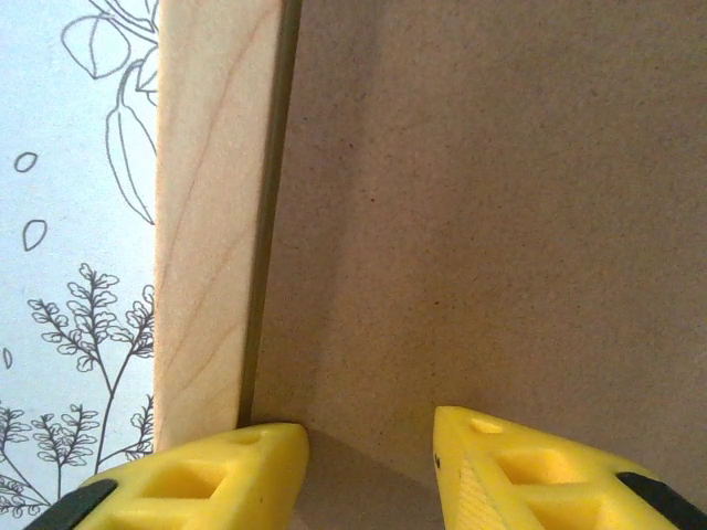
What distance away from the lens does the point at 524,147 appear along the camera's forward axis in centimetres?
7.2

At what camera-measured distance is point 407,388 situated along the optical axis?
3.44 inches

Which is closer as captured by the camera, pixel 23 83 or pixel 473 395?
pixel 23 83

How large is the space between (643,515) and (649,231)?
49mm

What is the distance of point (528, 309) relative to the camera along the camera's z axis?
0.272ft

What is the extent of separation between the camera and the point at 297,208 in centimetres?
7.2

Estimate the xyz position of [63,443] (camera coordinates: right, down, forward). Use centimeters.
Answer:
(-6.6, 4.0, 9.6)

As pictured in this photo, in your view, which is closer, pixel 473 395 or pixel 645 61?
pixel 645 61

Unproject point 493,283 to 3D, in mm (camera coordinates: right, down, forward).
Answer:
(25, 3, 80)

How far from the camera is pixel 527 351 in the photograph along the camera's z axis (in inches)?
3.40

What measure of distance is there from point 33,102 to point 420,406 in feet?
0.290

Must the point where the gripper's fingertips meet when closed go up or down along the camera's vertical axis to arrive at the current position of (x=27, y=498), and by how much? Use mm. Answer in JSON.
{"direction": "down", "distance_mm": 20}

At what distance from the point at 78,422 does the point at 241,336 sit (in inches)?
1.95

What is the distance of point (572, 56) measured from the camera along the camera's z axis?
68 mm

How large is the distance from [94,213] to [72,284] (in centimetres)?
1.6

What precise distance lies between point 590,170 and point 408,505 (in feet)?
0.272

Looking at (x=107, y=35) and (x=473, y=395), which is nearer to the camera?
(x=107, y=35)

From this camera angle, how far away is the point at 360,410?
0.291 feet

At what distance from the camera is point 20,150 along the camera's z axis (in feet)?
0.234

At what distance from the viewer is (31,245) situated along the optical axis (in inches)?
3.07

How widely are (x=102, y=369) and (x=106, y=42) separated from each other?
6.3 cm

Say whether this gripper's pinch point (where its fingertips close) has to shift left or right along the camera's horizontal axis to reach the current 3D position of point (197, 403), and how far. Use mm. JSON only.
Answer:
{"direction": "left", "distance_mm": 31}

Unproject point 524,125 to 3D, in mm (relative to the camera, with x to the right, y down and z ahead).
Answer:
(28, -23, 71)

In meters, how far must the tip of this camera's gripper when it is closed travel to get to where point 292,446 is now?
0.017

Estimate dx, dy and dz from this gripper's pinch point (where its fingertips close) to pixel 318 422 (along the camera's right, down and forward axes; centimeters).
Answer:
(-0.9, -0.3, -0.4)
